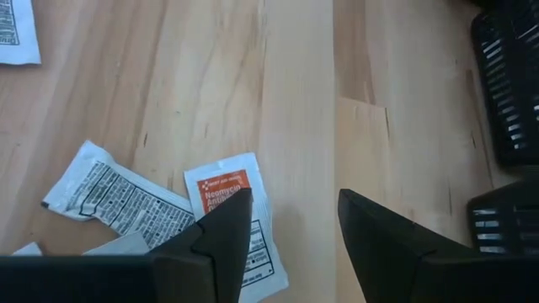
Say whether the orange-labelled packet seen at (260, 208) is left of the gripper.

yes

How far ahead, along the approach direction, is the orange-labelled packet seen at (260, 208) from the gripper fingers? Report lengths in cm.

Projected onto the approach axis, the distance from the fingertips to the orange-labelled packet seen at (260, 208) comes to 1.1 cm.

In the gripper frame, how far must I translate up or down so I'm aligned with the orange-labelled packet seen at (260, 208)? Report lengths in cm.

The up/down move of the end effector in its own frame that lines it up with the orange-labelled packet seen at (260, 208) is 1.2 cm down.

